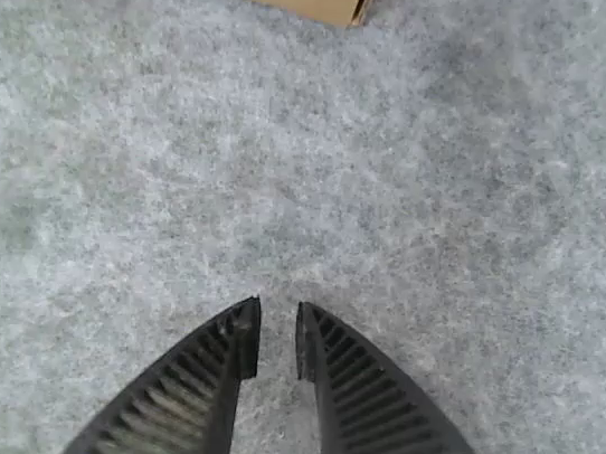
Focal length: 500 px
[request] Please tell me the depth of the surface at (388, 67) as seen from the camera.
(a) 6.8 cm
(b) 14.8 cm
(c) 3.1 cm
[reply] b
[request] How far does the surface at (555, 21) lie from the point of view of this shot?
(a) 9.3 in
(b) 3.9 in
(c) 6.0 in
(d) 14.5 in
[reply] c
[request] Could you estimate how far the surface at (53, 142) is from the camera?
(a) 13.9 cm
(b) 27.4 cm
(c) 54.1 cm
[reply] a
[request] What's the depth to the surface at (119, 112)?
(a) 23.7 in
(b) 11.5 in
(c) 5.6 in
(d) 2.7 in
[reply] c
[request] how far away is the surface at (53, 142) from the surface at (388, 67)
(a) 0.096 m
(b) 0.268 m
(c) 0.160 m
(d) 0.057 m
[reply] a
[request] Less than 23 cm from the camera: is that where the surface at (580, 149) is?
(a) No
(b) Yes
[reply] b
